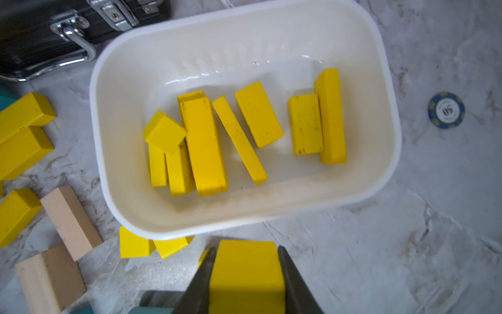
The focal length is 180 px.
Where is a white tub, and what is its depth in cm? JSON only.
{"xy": [391, 135], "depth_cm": 14.2}
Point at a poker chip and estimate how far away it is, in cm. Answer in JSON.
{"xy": [446, 109], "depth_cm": 20.4}
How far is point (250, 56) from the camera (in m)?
0.196
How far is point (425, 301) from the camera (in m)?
0.199
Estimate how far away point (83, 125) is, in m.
0.210
